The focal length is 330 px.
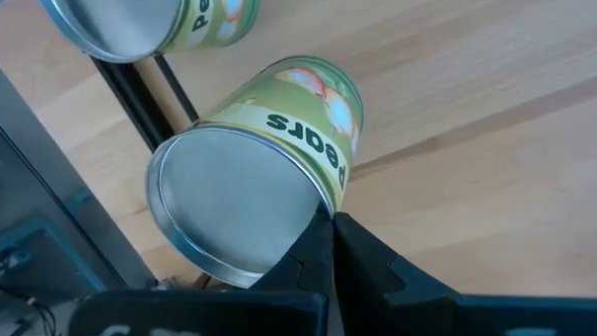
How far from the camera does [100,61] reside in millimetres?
288

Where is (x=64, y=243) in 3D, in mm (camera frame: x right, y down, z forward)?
(-1078, 348, 1496)

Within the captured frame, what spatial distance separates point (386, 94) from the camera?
0.732ft

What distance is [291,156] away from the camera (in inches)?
3.95

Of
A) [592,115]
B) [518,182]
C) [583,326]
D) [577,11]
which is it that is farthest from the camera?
[518,182]

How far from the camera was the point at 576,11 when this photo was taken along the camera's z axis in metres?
0.184

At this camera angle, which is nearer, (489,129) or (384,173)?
(489,129)

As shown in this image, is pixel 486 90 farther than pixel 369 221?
No

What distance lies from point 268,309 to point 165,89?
30.2 centimetres

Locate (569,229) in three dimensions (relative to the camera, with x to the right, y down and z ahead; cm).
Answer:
(23.7, 5.4, 28.3)

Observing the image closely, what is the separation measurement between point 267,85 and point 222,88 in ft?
0.401

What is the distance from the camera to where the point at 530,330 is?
3.5 cm

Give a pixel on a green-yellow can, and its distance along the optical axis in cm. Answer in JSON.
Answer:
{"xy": [267, 158], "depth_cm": 11.4}

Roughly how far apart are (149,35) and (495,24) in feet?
0.626

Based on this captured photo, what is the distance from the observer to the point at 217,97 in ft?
0.812

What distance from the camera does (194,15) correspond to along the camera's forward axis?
14.5 cm

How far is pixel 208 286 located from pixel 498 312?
1.281ft

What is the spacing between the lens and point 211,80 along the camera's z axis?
0.796ft
